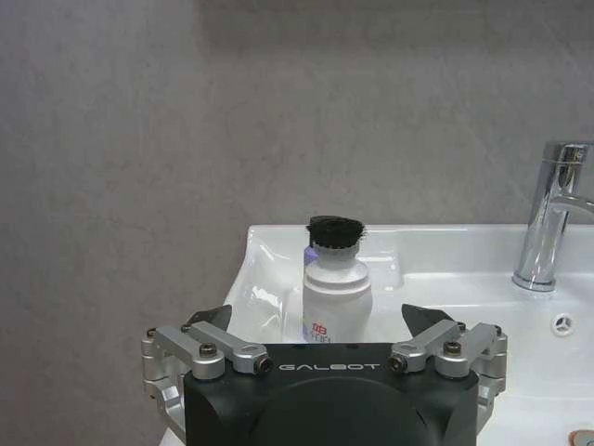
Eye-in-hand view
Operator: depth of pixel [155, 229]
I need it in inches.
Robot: 21.8 inches
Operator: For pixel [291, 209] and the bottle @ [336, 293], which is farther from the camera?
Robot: pixel [291, 209]
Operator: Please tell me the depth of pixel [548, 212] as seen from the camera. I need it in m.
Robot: 0.461 metres
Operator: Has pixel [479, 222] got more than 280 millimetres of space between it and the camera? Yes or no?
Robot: yes
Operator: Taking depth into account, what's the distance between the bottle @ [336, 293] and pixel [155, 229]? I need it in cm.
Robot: 42.5 centimetres
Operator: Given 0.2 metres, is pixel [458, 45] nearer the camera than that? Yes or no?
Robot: no
